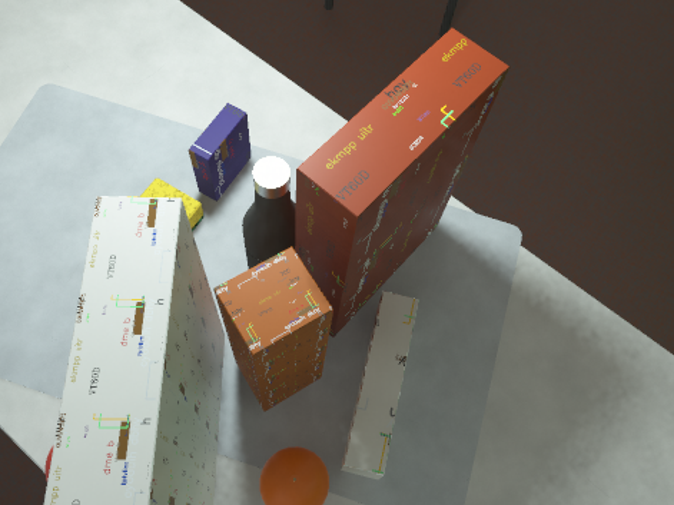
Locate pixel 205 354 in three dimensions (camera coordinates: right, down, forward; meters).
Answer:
(-0.113, 0.087, 0.537)

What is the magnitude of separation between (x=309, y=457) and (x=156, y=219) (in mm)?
295

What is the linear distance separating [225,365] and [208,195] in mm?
208

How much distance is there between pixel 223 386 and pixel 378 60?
152.3 centimetres

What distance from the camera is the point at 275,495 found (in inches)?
22.41

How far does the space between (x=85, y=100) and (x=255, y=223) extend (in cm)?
38.6

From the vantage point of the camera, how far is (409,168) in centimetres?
46.3

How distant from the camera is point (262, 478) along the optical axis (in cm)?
58.5

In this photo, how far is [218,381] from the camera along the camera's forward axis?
24.85 inches

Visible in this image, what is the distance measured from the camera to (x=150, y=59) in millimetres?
839

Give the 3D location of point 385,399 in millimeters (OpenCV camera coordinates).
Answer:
(48, 146, 624)

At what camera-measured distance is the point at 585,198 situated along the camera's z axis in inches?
71.19

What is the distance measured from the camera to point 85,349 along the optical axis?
0.37 meters

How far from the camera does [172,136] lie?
0.79 meters

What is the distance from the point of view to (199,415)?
1.674ft

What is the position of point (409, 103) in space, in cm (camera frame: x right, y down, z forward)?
(5.6, -11.4, 48.3)
